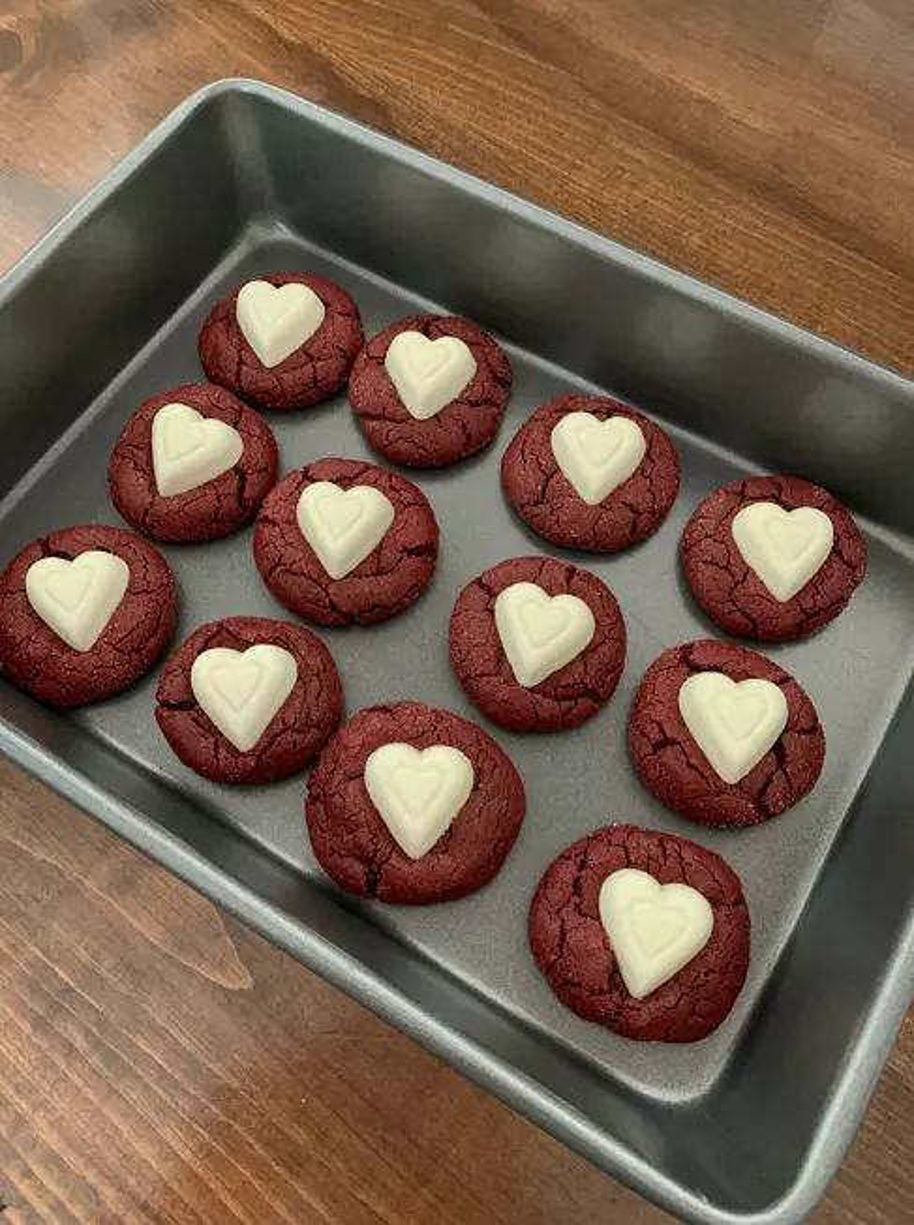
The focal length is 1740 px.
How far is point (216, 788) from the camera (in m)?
0.552
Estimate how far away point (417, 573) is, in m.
0.573
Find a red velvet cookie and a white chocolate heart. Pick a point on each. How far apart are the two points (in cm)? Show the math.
Red velvet cookie: pixel (625, 914), depth ≈ 50.3 cm
White chocolate heart: pixel (652, 927), depth ≈ 49.9 cm
Offset across the image ≈ 0.8 cm
Depth offset = 50.3 - 49.9 = 0.4 cm
Distance = √(offset across the image² + depth offset²) = √(0.8² + 0.4²) = 0.9 cm
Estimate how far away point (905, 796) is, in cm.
53.6
